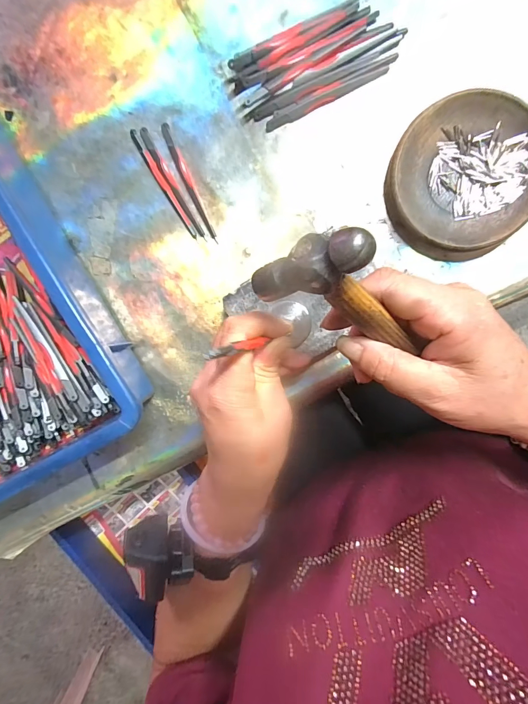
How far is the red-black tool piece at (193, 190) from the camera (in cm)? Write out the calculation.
Opposite edges: (162, 123), (216, 242)
Actual span ≈ 11.4 cm
Span in pixels = sqrt((216 - 162)^2 + (242 - 123)^2) = 131 px
Focal length ≈ 350 px
Distance from the camera = focal length * actual span / span in pixels = 350 * 11.4 / 131 = 30.5 cm
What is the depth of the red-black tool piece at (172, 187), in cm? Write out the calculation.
Opposite edges: (140, 129), (200, 235)
Actual span ≈ 10.7 cm
Span in pixels = sqrt((200 - 140)^2 + (235 - 129)^2) = 122 px
Distance from the camera = focal length * actual span / span in pixels = 350 * 10.7 / 122 = 30.7 cm
